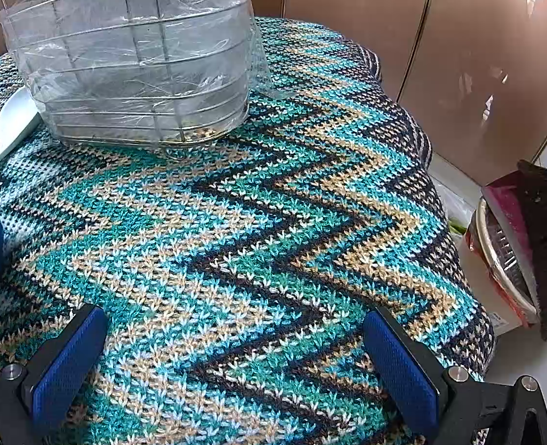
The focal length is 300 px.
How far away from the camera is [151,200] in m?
0.134

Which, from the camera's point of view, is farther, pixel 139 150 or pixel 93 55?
pixel 139 150

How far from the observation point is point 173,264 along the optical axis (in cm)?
11.7

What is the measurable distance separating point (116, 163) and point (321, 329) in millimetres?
132

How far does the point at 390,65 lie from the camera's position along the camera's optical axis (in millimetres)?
738

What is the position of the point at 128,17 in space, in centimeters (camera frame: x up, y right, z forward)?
(8.6, -5.7, 9.3)

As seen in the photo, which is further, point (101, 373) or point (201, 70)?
point (201, 70)

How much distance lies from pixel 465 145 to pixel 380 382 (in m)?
0.879

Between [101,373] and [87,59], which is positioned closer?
[101,373]

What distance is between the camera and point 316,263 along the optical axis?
124 millimetres

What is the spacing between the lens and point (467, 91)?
632 mm

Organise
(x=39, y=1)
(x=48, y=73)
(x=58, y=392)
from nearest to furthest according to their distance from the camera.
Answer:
(x=58, y=392) → (x=39, y=1) → (x=48, y=73)

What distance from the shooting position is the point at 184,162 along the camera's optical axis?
0.150m

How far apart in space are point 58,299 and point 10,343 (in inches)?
1.24

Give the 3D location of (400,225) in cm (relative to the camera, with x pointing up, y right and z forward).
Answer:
(-0.1, 6.3, 13.9)

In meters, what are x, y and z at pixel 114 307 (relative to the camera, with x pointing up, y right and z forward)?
(-0.034, -0.061, 0.102)

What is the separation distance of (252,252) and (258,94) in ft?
0.397

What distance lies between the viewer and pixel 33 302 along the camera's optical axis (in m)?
0.095

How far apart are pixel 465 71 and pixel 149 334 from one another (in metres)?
0.869

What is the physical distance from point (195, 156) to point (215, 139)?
0.016 meters

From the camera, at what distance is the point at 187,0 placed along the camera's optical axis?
93 mm

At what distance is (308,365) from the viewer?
0.326 ft

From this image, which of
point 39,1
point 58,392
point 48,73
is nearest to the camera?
point 58,392
